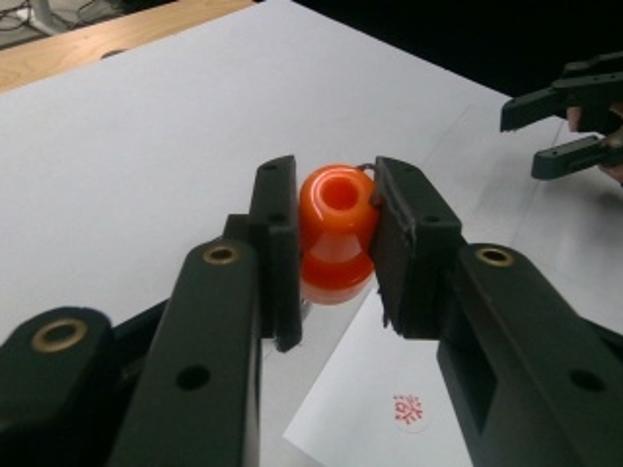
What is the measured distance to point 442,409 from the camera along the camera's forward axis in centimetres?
22.1

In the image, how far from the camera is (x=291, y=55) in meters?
0.455

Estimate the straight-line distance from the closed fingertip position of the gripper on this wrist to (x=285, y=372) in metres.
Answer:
0.136

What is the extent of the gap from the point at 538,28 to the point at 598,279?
39.7cm

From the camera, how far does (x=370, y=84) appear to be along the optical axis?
1.464 ft

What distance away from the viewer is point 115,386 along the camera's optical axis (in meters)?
0.062

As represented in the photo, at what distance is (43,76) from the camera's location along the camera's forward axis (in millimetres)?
381

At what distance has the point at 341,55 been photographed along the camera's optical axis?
0.478 metres

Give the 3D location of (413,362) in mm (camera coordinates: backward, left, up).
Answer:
(-236, -57, -72)

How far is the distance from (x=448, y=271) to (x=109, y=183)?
26.2cm

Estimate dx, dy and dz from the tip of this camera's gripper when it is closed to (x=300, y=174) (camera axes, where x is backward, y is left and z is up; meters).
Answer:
(-0.220, 0.012, 0.041)

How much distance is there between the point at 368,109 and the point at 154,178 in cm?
21.7

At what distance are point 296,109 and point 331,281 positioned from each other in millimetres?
306

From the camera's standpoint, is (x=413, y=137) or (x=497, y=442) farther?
(x=413, y=137)

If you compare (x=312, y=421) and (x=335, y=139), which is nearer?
(x=312, y=421)

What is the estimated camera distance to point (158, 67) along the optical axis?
1.283ft

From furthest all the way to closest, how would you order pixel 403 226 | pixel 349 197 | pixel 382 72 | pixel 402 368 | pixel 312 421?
pixel 382 72, pixel 402 368, pixel 312 421, pixel 349 197, pixel 403 226

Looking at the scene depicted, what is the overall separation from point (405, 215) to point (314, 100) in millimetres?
342

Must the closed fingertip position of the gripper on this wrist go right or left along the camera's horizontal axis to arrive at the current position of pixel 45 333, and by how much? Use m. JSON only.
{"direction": "left", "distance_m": 0.040}

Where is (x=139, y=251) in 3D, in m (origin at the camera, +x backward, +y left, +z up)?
(-0.251, 0.103, -0.011)

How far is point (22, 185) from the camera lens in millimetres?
267

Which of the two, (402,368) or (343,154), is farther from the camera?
(343,154)

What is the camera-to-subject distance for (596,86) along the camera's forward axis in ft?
0.996

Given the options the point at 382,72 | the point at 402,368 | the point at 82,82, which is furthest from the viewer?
the point at 382,72

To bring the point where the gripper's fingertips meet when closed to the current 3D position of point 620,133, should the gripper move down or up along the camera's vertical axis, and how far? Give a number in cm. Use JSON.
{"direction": "up", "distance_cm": 6.1}

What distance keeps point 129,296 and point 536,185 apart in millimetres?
341

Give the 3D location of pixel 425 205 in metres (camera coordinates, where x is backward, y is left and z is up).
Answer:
(-0.087, -0.023, 0.006)
